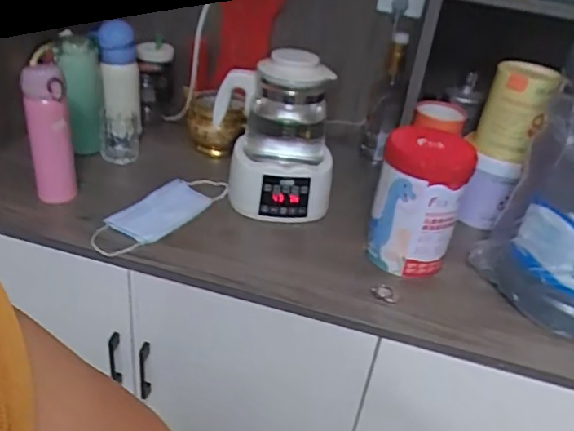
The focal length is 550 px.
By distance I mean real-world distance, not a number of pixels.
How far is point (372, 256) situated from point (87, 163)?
1.789 feet

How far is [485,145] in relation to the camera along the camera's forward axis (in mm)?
915

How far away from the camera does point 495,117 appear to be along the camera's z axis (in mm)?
884

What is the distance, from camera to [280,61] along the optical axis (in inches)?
32.84

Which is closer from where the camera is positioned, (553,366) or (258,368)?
(553,366)

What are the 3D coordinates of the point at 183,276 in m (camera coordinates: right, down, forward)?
(-0.147, 0.087, 0.784)

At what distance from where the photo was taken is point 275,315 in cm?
78.0

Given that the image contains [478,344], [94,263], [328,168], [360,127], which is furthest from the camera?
[360,127]

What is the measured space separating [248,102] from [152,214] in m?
0.24

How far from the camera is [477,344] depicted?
72.0 cm

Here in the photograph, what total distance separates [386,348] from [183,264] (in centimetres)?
31.3

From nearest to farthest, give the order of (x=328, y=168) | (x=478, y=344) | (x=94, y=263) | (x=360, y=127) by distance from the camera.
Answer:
(x=478, y=344) < (x=94, y=263) < (x=328, y=168) < (x=360, y=127)

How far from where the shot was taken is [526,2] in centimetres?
77.0

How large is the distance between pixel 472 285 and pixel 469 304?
0.05m

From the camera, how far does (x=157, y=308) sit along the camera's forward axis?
82.6 cm

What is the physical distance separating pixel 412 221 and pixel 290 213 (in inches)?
8.31

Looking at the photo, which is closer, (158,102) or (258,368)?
(258,368)

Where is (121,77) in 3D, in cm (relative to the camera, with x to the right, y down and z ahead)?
(-30.1, -25.2, 100.2)

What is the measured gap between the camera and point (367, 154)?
1.16 meters

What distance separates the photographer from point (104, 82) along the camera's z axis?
100.3cm

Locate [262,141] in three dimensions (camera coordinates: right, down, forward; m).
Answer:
(-0.044, -0.130, 0.964)

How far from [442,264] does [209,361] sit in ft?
1.29

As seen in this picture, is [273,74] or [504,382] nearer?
[504,382]
